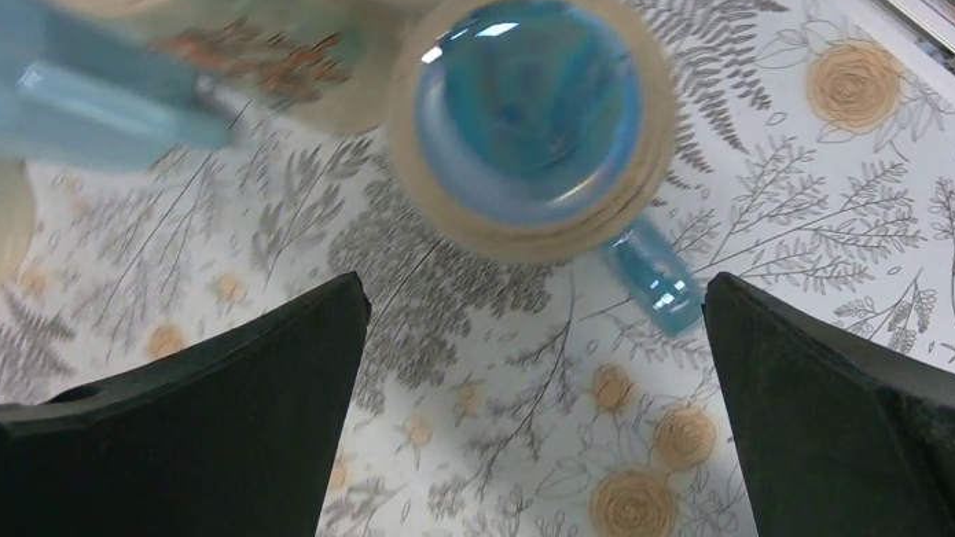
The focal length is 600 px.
Please say if the blue mug at [68, 98] is on the left or right of the tool. Answer in a sentence. The blue mug at [68, 98] lies to the gripper's left.
How far forward of the tool tip is the blue mug at [68, 98], along the tool axis? Answer in a sentence. The blue mug at [68, 98] lies ahead of the gripper tips, along the gripper axis, by 94mm.
